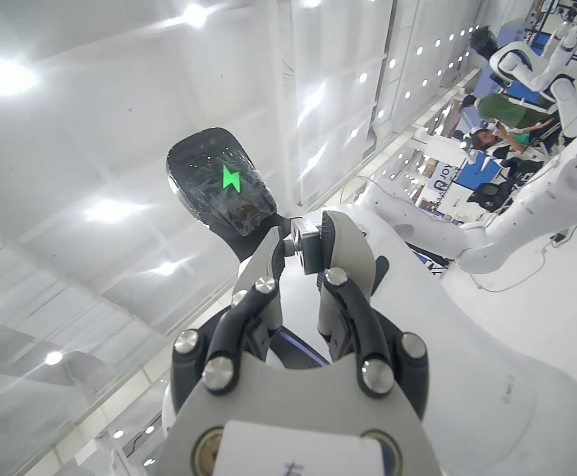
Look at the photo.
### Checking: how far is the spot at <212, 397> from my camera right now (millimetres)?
The spot at <212, 397> sits about 53 millimetres away.

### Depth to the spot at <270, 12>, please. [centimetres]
Depth: 251.5 centimetres.

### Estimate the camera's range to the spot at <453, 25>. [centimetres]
Its depth is about 471.6 centimetres.

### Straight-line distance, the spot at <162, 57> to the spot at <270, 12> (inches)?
It comes to 56.0 inches.

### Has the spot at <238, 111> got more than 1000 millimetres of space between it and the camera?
Yes

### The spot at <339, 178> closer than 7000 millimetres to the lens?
Yes

